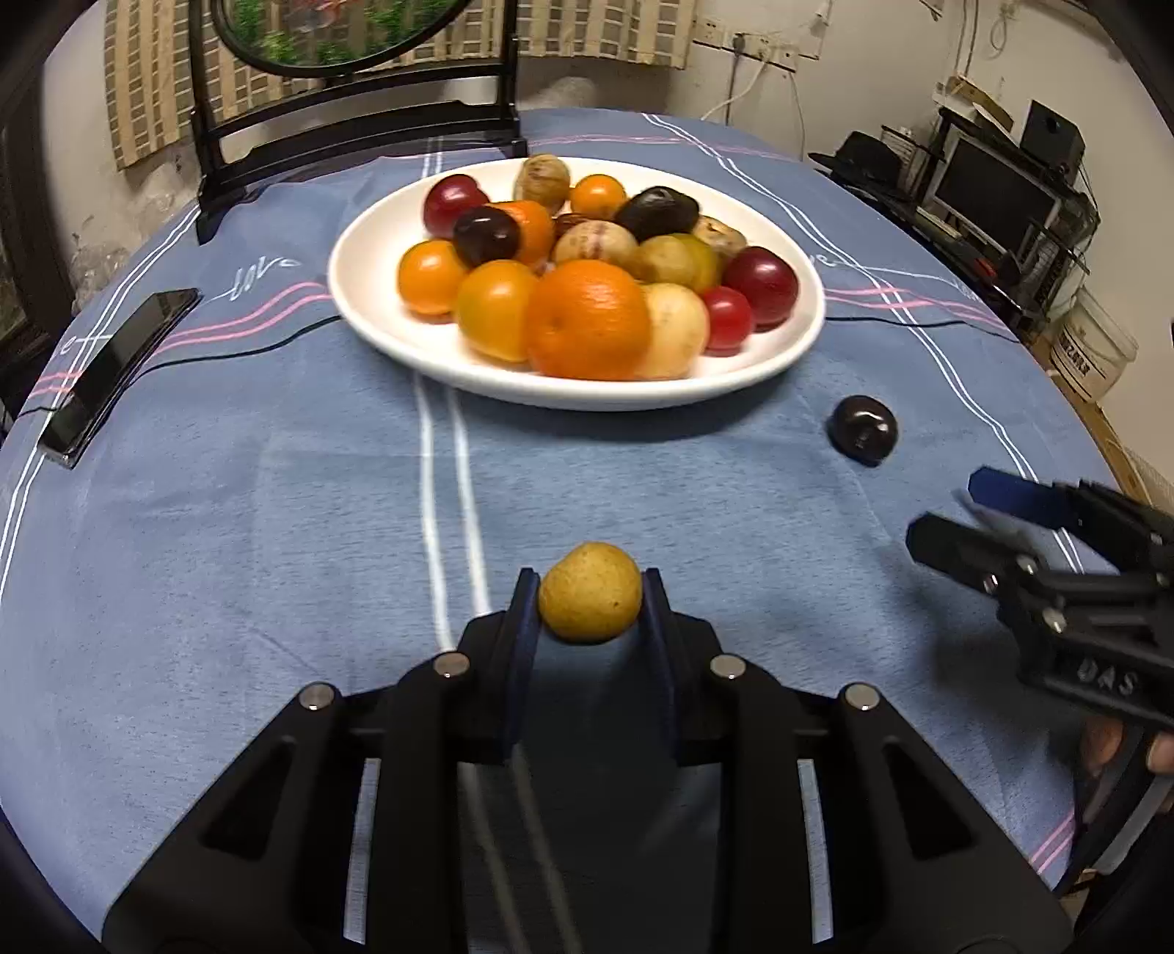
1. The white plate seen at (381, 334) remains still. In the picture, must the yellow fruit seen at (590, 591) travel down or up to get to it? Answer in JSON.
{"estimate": "up"}
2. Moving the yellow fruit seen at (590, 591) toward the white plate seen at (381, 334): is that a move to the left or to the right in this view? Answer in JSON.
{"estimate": "left"}
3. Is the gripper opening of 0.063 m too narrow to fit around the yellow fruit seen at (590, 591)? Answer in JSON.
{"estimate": false}
